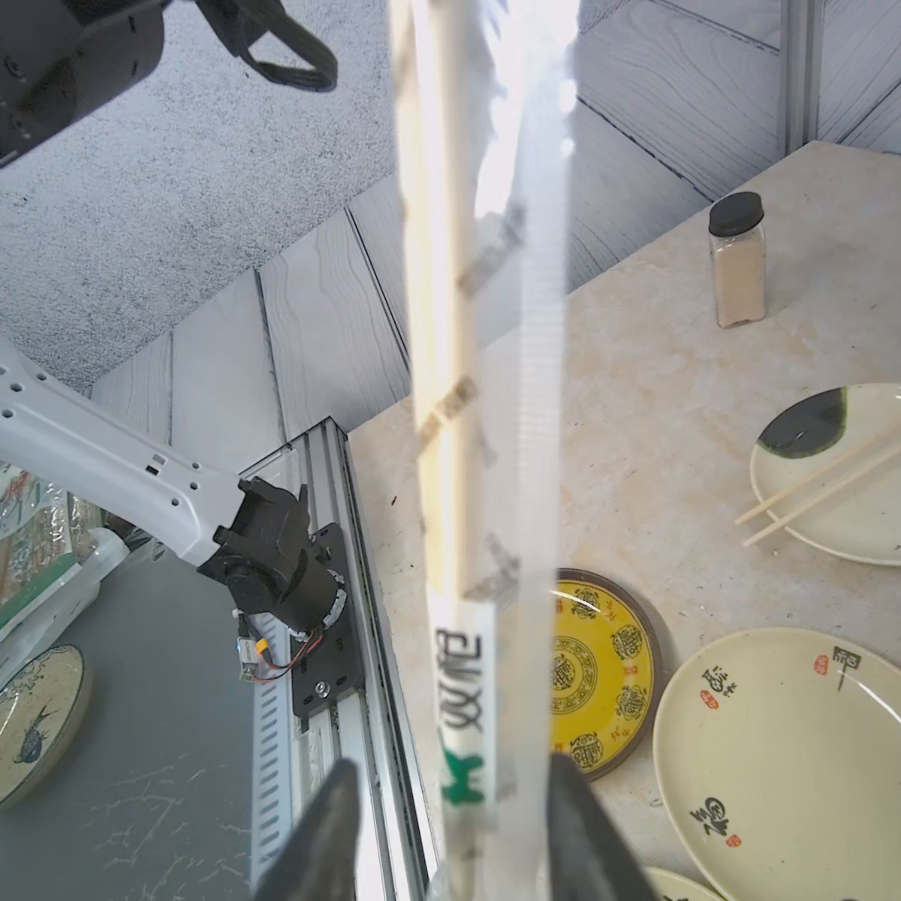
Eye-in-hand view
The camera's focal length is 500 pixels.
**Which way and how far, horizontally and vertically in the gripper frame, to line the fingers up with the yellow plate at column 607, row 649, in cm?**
The alignment correction needed for the yellow plate at column 607, row 649 in the gripper's frame is 10.8 cm right and 17.9 cm down.

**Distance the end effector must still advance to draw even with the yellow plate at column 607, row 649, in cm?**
21.5 cm.

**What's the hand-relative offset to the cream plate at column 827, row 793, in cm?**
You'd move 20.0 cm right, 17.5 cm down and 11.2 cm forward.

